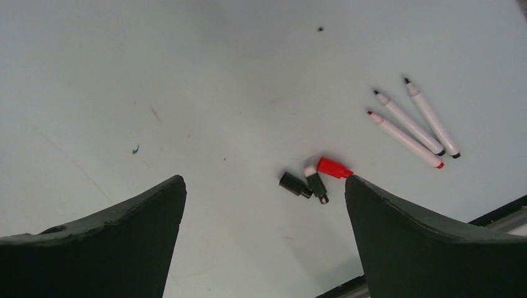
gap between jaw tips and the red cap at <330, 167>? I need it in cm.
Something like 12.3 cm.
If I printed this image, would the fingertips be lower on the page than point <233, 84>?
Yes.
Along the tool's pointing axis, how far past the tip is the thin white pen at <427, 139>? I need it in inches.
Estimated 3.3 in.
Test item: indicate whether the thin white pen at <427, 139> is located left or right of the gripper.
Right, no doubt.
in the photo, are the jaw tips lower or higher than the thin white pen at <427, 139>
In the photo, the jaw tips appear lower than the thin white pen at <427, 139>.
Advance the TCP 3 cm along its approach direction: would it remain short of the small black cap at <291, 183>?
Yes
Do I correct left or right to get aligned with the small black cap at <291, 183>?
Hmm, right.
